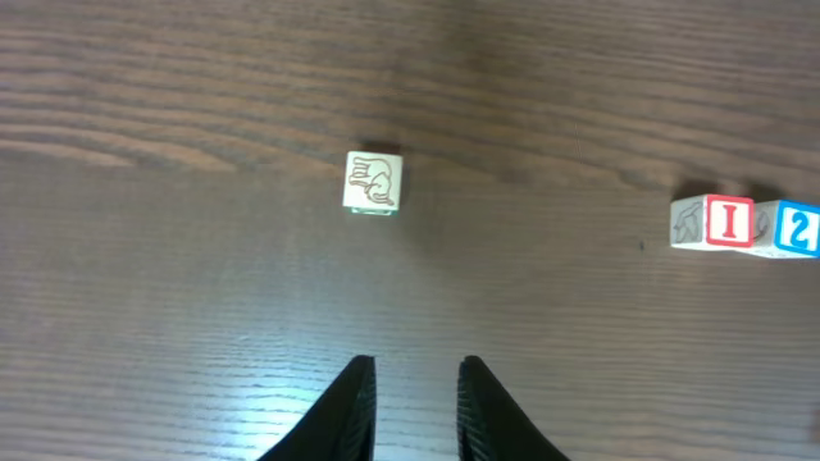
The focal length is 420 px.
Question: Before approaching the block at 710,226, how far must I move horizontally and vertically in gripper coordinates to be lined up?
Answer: Shift 17.1 centimeters right and 3.0 centimeters down.

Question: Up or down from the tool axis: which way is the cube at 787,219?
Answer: Shift down.

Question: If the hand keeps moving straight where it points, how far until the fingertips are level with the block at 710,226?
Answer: It's 14.4 centimeters.

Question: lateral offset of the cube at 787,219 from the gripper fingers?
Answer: Probably 21.7 centimeters right.

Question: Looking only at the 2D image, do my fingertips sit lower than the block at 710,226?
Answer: Yes.

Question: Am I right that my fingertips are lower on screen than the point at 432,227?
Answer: Yes.

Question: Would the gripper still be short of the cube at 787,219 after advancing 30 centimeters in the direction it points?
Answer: No

